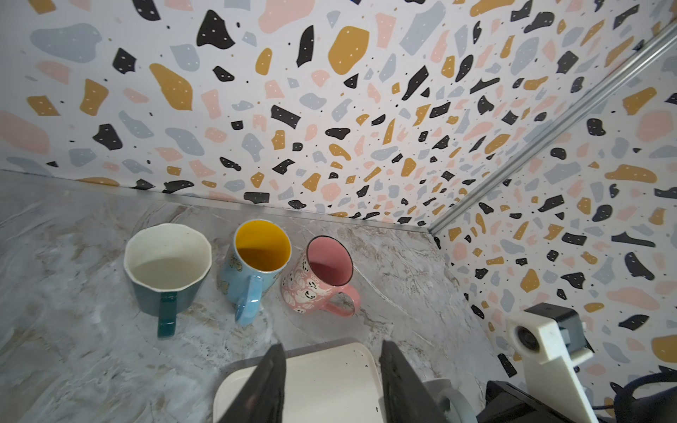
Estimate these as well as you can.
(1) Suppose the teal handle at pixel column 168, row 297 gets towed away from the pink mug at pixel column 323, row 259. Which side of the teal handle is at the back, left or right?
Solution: right
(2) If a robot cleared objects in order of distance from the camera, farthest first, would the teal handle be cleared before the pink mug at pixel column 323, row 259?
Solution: no
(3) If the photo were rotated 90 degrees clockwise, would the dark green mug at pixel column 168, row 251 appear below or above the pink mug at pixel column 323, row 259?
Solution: above
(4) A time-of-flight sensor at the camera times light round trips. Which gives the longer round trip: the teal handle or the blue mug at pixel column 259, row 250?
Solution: the blue mug
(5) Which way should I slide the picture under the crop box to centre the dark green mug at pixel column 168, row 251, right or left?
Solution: right
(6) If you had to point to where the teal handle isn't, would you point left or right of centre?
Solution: right
